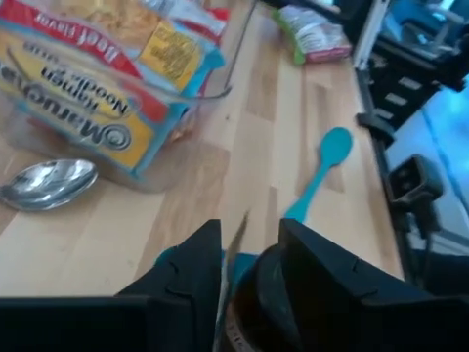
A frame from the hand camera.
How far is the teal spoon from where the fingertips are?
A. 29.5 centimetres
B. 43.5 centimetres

A. 29.5 centimetres

